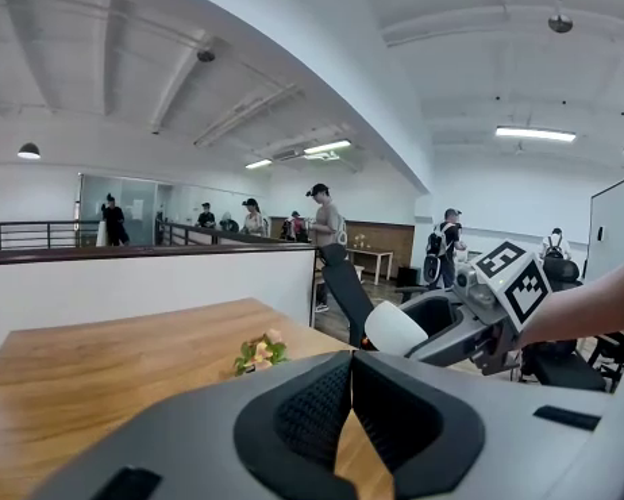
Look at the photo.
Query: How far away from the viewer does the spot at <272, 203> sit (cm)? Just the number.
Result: 643.0
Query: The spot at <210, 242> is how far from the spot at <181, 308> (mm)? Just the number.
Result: 2171
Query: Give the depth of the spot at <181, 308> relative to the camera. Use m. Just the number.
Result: 0.779
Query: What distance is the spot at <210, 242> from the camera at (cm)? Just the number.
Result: 274.1
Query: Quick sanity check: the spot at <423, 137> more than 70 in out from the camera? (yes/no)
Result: yes
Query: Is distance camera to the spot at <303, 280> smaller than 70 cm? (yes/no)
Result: no
